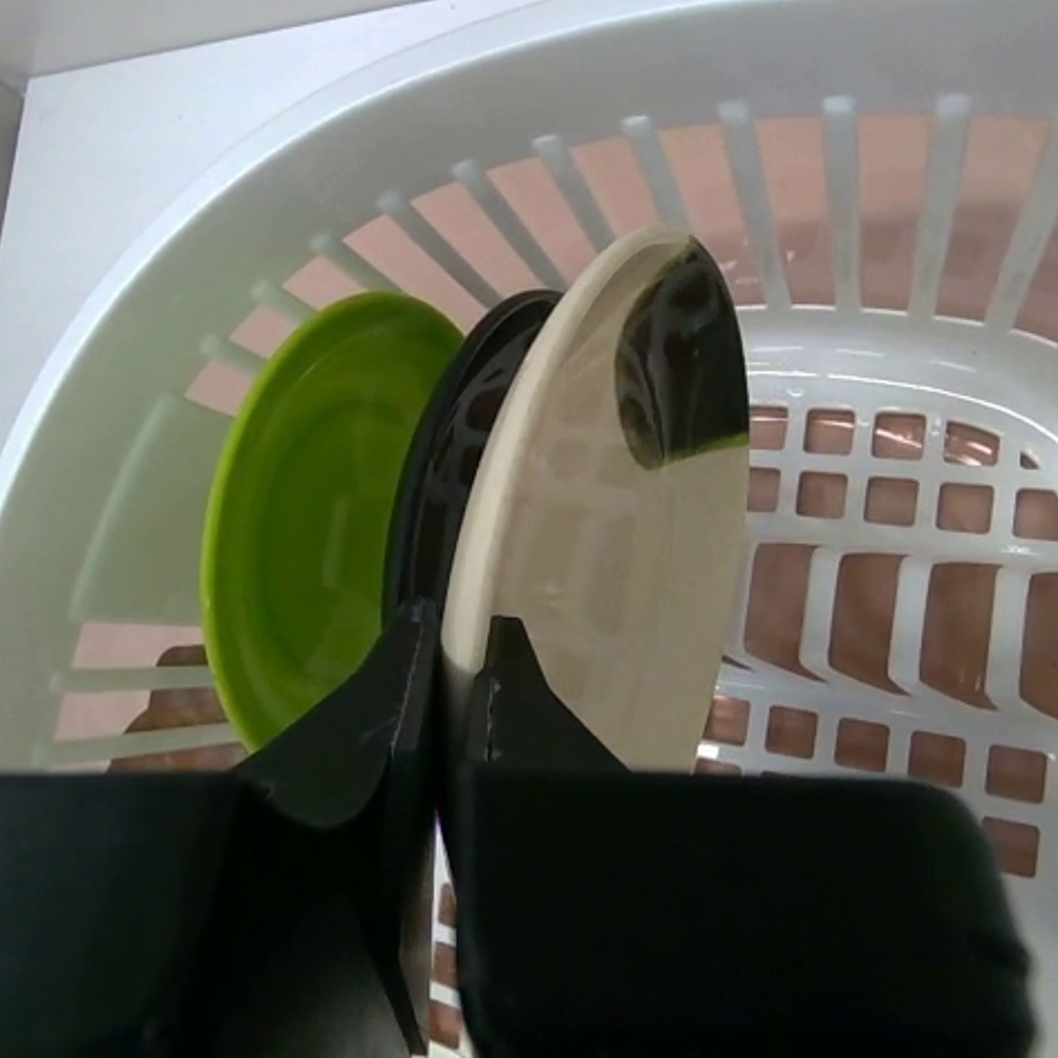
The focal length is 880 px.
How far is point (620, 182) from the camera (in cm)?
22.5
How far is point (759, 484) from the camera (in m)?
0.306
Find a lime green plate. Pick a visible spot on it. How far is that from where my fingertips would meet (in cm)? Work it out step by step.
Where the fingertips would meet: pixel (464, 627), depth ~ 14.9 cm
Lime green plate: pixel (309, 470), depth ~ 25.1 cm
Ahead = object depth - fingertip depth = 25.1 - 14.9 = 10.2 cm
Right of the fingertips ~ -4.8 cm
Down from the fingertips ~ -3.3 cm
Straight-line distance = sqrt(ahead**2 + right**2 + down**2) = sqrt(10.2**2 + (-4.8)**2 + (-3.3)**2) = 11.7 cm
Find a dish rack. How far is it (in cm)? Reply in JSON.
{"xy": [951, 209], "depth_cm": 20.9}
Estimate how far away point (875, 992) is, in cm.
2.9
